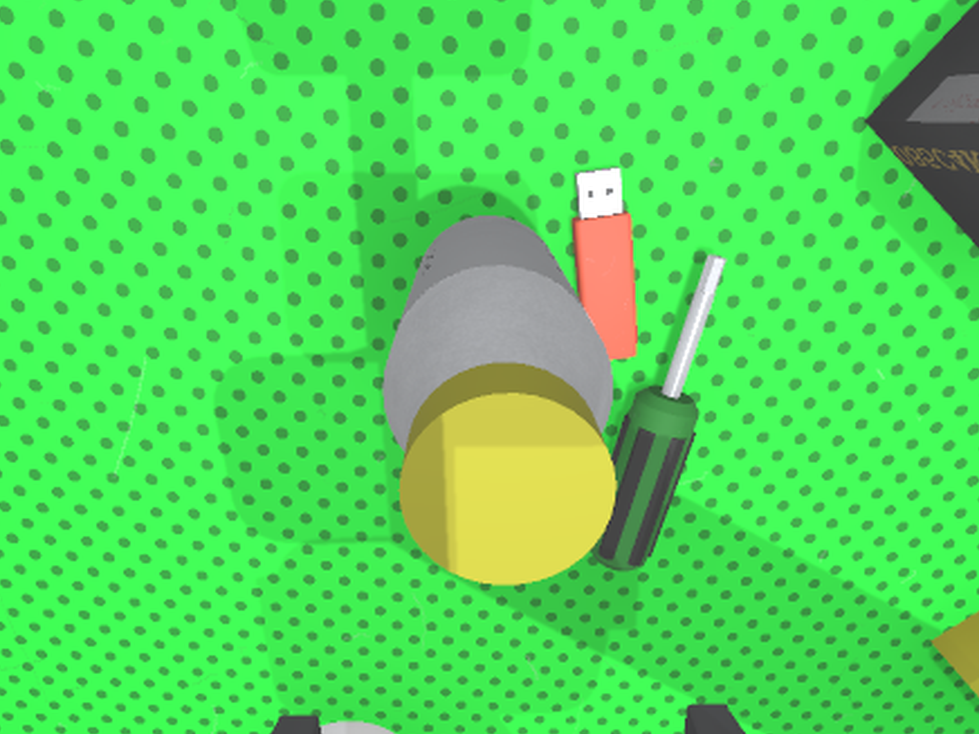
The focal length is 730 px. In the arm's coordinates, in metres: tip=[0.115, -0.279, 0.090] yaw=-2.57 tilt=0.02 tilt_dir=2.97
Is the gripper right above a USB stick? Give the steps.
USB stick: pixel (605, 259)
Going straight down, the gripper lands at: (489, 468)
Offset right in the picture ≈ 0.034 m
Offset up in the picture ≈ 0.070 m
Picture right, in the arm's axes = (cos(yaw), sin(yaw)) = (cos(-2.57), sin(-2.57)) = (-0.841, -0.541)
Picture up, in the arm's axes = (-sin(yaw), cos(yaw)) = (0.541, -0.841)
Move = offset right × picture right + offset up × picture up = 0.034 × (-0.841, -0.541) + 0.070 × (0.541, -0.841) = (0.009, -0.077) m
Goal = tip + move = (0.115, -0.279) + (0.009, -0.077) = (0.124, -0.356) m
Distance to move = √(0.009² + (-0.077)²) = 0.078 m
Lined up (within 0.02 m)? 0.078 ≥ 0.02, so no
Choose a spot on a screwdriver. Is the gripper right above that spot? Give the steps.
Screwdriver: pixel (656, 445)
Going straight down, the gripper lands at: (489, 468)
Offset right in the picture ≈ 0.049 m
Offset up in the picture ≈ 0.016 m
Picture right, in the arm's axes = (cos(yaw), sin(yaw)) = (cos(-2.57), sin(-2.57)) = (-0.841, -0.541)
Picture up, in the arm's axes = (-sin(yaw), cos(yaw)) = (0.541, -0.841)
Move = offset right × picture right + offset up × picture up = 0.049 × (-0.841, -0.541) + 0.016 × (0.541, -0.841) = (-0.033, -0.040) m
Goal = tip + move = (0.115, -0.279) + (-0.033, -0.040) = (0.082, -0.319) m
Distance to move = √((-0.033)² + (-0.040)²) = 0.052 m
Lined up (within 0.02 m)? 0.052 ≥ 0.02, so no
